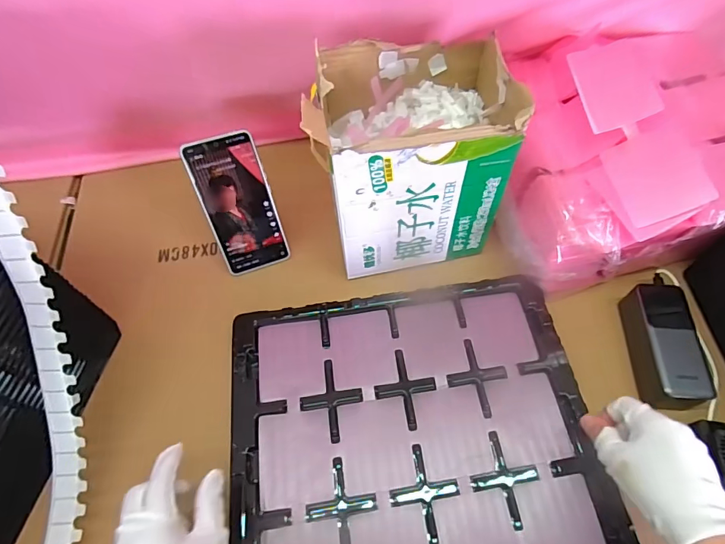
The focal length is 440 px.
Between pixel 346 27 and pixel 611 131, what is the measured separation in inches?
12.46

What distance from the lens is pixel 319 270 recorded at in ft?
2.12

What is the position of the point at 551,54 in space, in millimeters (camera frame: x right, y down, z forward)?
(240, -275, 537)

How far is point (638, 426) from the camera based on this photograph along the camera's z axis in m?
0.37

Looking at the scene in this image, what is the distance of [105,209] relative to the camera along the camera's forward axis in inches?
24.83

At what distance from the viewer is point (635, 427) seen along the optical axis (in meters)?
0.37

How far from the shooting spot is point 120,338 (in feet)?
1.75

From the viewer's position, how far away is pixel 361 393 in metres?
0.48

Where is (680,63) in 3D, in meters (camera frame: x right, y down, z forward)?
(0.421, -0.275, 0.552)

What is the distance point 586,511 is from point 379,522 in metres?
0.20

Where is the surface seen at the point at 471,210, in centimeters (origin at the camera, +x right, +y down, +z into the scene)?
(12.3, -6.9, 48.2)

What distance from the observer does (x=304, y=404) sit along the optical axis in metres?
0.47

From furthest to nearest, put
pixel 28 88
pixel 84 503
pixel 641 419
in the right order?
pixel 28 88 → pixel 84 503 → pixel 641 419

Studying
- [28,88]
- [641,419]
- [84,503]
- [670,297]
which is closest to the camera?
[641,419]

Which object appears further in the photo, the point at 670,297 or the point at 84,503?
the point at 670,297

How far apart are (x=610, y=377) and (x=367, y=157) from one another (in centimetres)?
36.1

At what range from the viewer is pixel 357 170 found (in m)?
0.40

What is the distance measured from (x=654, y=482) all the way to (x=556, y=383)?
0.15 metres

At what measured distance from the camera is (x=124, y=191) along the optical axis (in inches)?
25.88

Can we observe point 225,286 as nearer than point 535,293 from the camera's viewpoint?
No

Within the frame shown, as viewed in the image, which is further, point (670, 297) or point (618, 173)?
point (670, 297)

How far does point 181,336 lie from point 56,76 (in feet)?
1.12

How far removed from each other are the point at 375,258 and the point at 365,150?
0.560 feet
